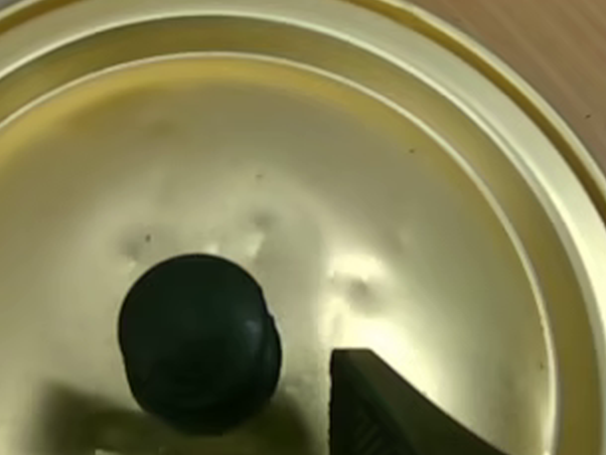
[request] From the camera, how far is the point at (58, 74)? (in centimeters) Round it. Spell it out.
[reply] sixteen centimetres
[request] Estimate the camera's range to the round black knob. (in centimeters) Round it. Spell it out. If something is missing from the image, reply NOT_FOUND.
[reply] twelve centimetres
